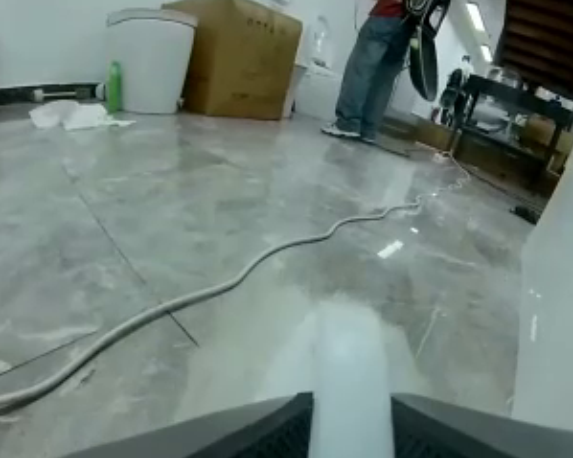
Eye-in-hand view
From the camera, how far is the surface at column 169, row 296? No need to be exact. Around 0.31 m.
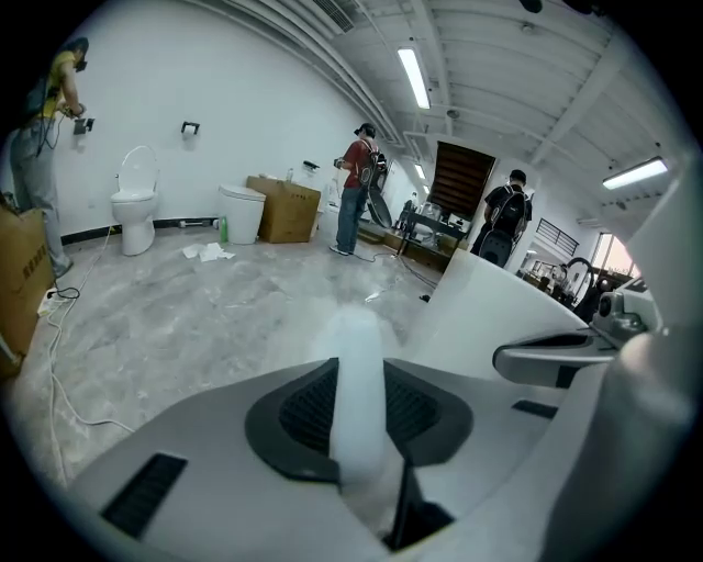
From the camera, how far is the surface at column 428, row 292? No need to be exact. Around 1.74 m.
